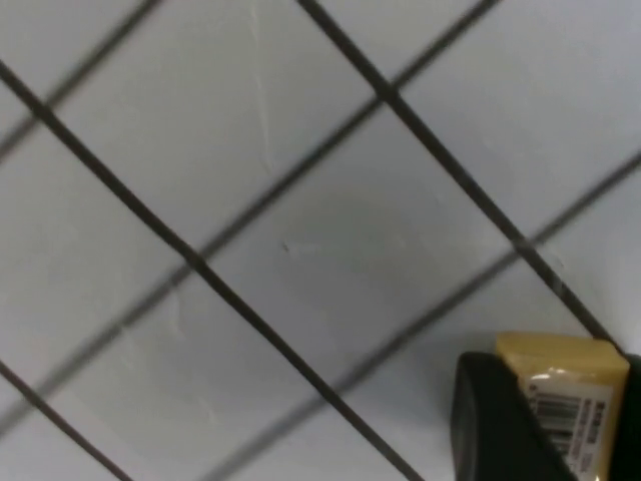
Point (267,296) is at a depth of 0.136 m.
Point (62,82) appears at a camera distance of 0.126 m.
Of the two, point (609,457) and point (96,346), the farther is point (96,346).
